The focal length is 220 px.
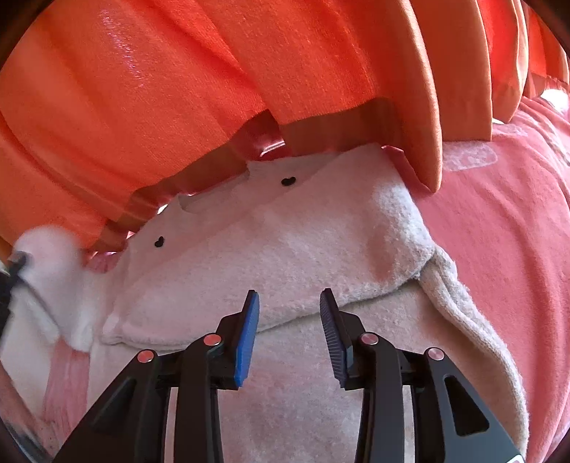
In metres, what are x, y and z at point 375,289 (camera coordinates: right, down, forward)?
(0.075, 0.048, 0.172)

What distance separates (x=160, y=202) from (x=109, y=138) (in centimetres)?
18.1

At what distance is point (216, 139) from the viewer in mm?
335

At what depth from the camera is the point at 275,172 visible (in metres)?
0.339

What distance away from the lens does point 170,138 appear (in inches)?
12.20

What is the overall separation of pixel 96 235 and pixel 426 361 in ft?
1.886

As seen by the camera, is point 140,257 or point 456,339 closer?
point 456,339

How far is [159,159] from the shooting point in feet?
1.094

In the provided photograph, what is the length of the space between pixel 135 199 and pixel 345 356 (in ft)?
1.524

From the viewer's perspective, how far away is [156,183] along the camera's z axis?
0.375m

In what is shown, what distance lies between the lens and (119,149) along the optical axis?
0.953 feet

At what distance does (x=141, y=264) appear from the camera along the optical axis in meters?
0.333

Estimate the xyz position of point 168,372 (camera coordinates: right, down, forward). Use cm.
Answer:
(-4.5, 5.3, 6.5)

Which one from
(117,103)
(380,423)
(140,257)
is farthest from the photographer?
(140,257)

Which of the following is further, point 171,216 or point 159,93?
point 171,216

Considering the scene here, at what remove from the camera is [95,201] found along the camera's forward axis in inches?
13.01

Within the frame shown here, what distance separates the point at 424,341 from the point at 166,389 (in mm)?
173

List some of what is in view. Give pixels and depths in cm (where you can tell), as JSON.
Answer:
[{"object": "orange pleated curtain", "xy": [177, 87]}, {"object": "small white terry garment", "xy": [286, 251]}, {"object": "wooden strip", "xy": [148, 200], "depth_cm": 40.5}]
